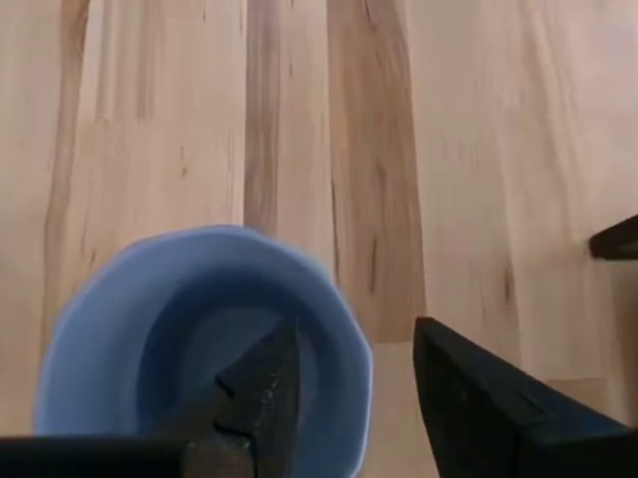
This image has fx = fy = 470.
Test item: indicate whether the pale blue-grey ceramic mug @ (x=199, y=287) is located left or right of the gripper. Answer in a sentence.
Compared with the jaws, the pale blue-grey ceramic mug @ (x=199, y=287) is off to the left.
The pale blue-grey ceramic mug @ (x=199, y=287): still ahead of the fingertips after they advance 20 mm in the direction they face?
Yes.
